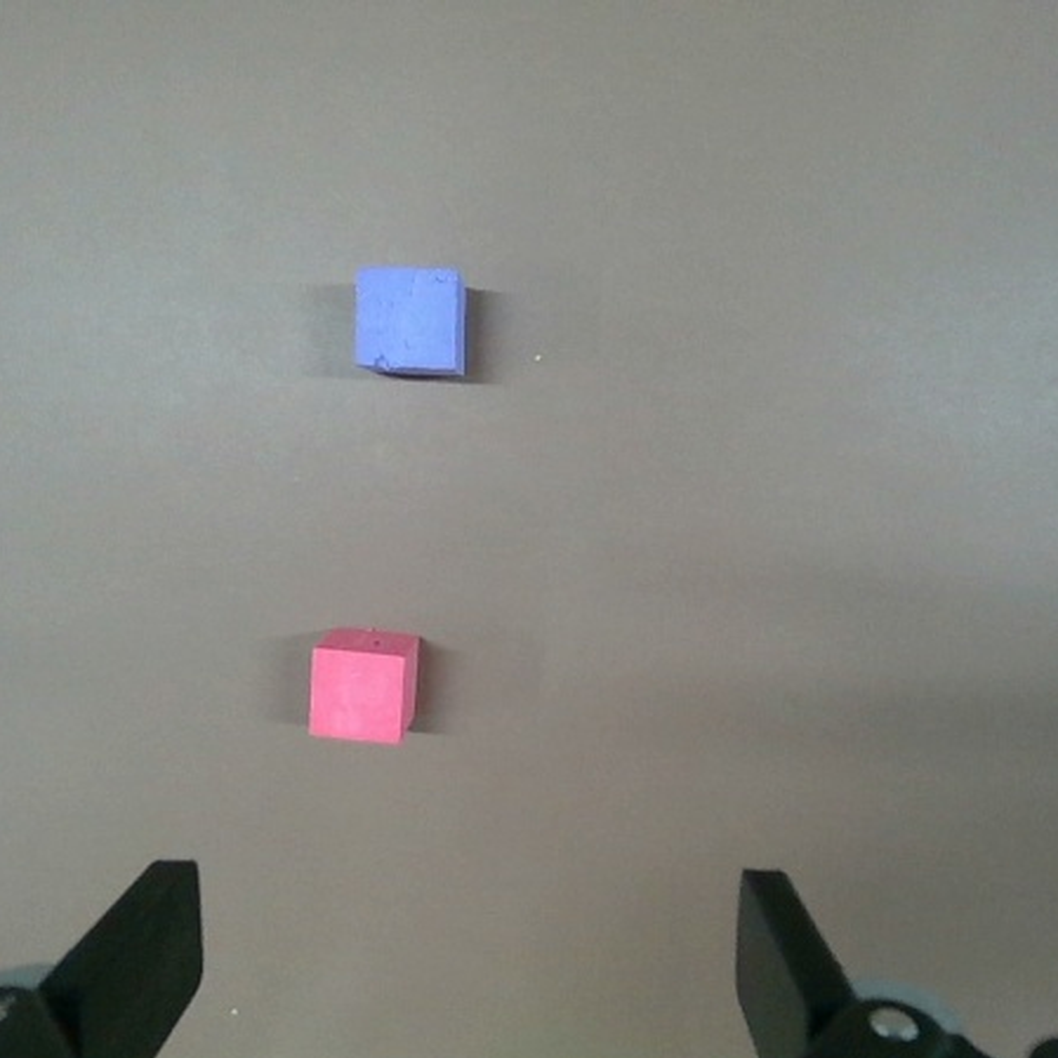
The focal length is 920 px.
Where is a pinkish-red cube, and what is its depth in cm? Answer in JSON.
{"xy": [361, 665], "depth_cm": 58.0}
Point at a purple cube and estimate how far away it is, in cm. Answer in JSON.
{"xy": [408, 335], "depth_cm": 55.1}
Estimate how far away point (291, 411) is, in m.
0.61
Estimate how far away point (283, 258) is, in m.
0.60
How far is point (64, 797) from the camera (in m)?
0.66
